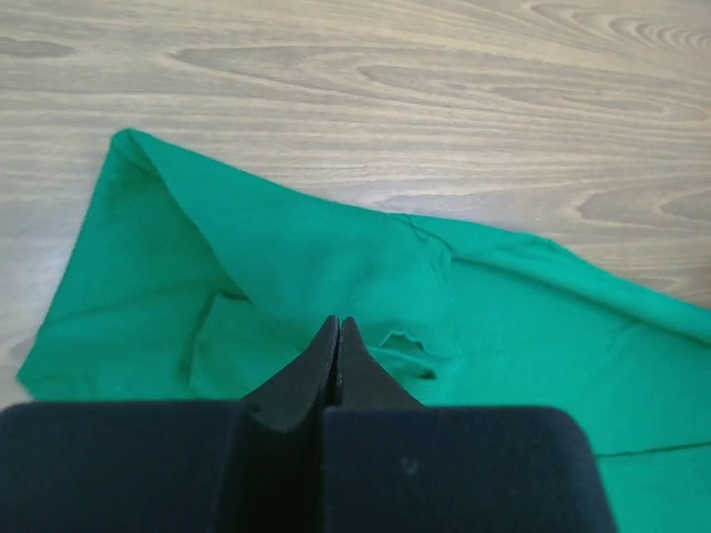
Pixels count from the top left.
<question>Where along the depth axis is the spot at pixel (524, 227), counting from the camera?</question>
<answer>35.3 centimetres.</answer>
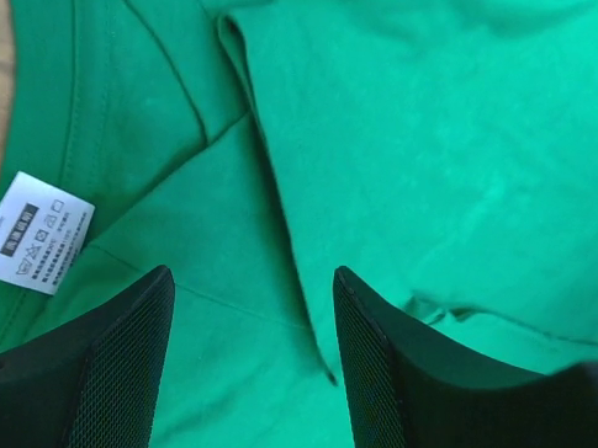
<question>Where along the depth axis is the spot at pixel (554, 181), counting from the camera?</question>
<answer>33.5 centimetres.</answer>
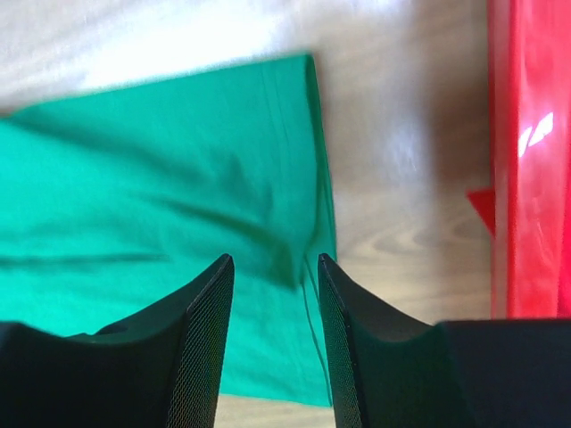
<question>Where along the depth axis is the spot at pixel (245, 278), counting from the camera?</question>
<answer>21.7 centimetres.</answer>
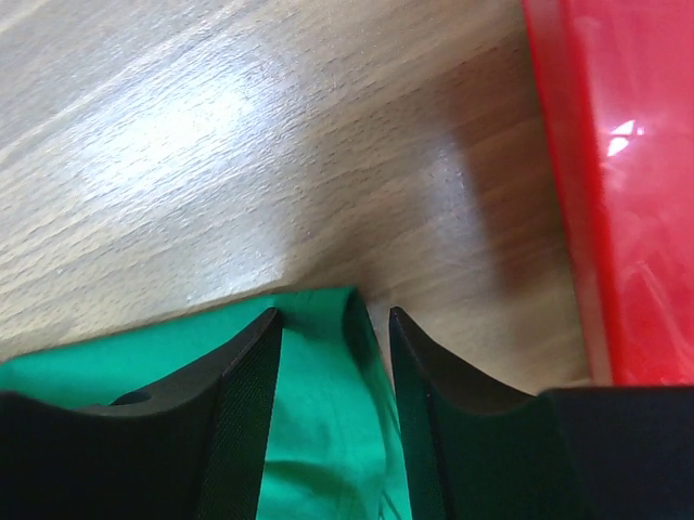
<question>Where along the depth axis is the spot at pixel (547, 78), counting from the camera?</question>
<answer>10.5 centimetres.</answer>
